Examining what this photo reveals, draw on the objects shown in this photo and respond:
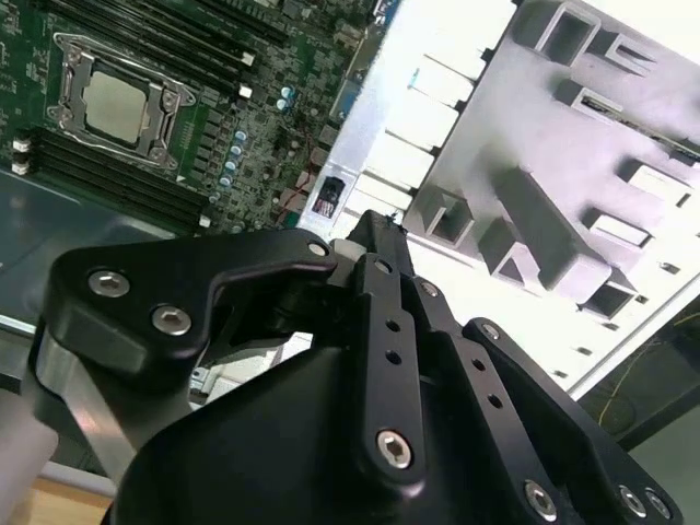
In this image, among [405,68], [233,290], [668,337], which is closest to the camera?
[233,290]

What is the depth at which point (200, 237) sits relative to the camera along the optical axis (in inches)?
3.76

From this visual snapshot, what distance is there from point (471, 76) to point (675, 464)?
6.457 ft

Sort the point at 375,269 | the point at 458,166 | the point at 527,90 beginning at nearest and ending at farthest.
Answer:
the point at 375,269, the point at 527,90, the point at 458,166

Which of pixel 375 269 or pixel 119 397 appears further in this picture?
pixel 375 269

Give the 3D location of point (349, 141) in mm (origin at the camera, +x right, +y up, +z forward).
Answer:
(0, 50, 182)

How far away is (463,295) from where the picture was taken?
0.433m

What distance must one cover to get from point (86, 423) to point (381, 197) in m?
0.326

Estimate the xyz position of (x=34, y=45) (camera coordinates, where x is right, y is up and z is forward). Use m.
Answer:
(-0.224, 0.153, 0.306)

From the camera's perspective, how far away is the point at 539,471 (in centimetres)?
7.1

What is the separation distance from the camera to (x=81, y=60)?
305 mm

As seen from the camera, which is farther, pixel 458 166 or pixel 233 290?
pixel 458 166

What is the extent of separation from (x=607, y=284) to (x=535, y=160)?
12.4 cm

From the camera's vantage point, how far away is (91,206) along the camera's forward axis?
0.365 m

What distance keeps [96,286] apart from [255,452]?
0.038m

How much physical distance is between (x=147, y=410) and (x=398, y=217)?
1.100 ft

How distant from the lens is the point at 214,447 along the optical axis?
0.059 metres

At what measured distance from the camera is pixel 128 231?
36.7 centimetres

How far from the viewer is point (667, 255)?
0.400m

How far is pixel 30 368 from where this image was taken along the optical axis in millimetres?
80

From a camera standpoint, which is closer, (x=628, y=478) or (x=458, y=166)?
(x=628, y=478)

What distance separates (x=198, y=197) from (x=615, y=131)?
33.8 cm

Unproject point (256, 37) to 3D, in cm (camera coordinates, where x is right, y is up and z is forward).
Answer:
(-6.4, 15.4, 29.7)
